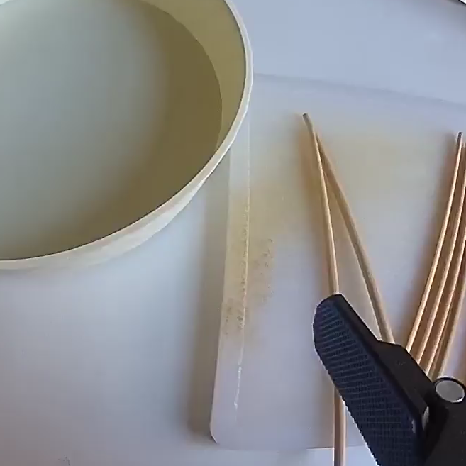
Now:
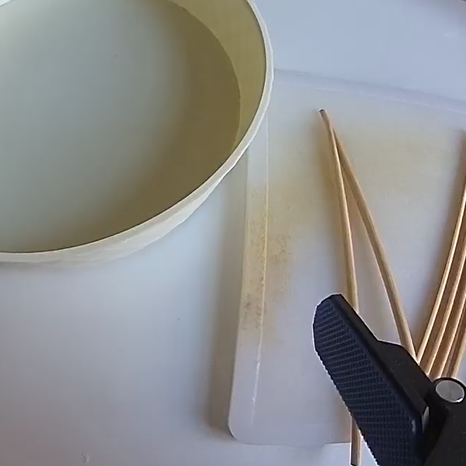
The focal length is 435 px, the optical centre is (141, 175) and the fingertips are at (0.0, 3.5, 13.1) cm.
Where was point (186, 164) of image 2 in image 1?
[167, 169]
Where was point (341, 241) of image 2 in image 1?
[324, 245]
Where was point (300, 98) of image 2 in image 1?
[281, 102]
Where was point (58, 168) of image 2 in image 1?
[39, 175]
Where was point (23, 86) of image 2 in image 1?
[5, 93]
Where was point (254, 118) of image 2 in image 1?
[234, 121]
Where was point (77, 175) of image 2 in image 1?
[58, 182]
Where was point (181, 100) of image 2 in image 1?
[162, 105]
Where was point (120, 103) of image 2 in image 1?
[101, 109]
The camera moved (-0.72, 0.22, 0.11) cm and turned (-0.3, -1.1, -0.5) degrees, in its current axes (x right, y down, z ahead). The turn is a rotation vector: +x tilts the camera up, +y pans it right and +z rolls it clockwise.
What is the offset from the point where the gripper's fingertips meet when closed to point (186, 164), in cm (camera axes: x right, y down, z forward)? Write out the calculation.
Same point in image 1: (167, 169)
Lens distortion: small
Without the rotation = (167, 169) rotated by (0.3, 1.1, 0.5) degrees = (175, 167)
Disparity in x = 175 - 186 = -11 px
Pixels from centre = 175 - 141 = 34 px
Depth = (focal length · move right - pixels from centre · move ahead) / disparity = (435 · (-0.72) - 34 · 0.11) / (-11) = (-313.2 - 3.74) / (-11) = -316.94 / (-11) = 28.8 cm
Right of the camera = (x - centre x) · depth / focal length = (186 - 141) · 28.8 / 435 = 3.0 cm
Down from the camera = (y - centre y) · depth / focal length = (164 - 175) · 28.8 / 435 = -0.7 cm
Offset = (right, down, depth) - fingertips = (3.0, -0.7, 28.8) - (0.0, 3.5, 13.1) = (3.0, -4.2, 15.7) cm
Is that point where the fingertips would close? no
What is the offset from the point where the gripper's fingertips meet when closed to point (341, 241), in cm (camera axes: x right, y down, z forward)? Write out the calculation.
Same point in image 1: (324, 245)
Lens distortion: too large to triangulate
Depth by eye ≈ 26.3 cm
Right of the camera ≈ 13.2 cm
Down from the camera ≈ 4.4 cm
Offset = (right, down, depth) - fingertips = (13.2, 4.4, 26.3) - (0.0, 3.5, 13.1) = (13.2, 0.9, 13.2) cm
Is that point where the fingertips would close? no
